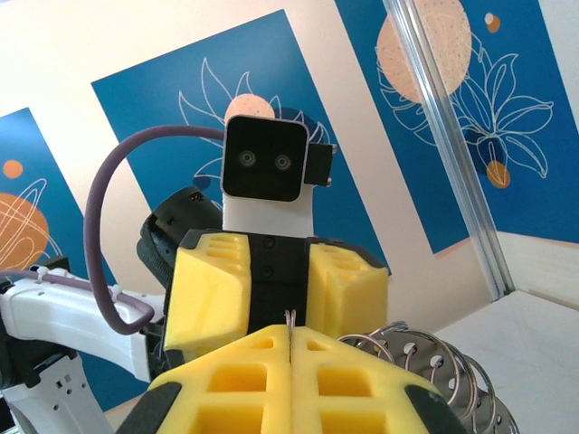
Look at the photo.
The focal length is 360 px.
Depth to pixel [132, 125], please. Tell me briefly. Answer: Roughly 69.9 cm.
Range to pixel [224, 92]? Tell me briefly. Answer: About 72.0 cm.
What depth would a depth sensor at the camera report for pixel [471, 259]? Tell me briefly. Answer: 82.6 cm from the camera.
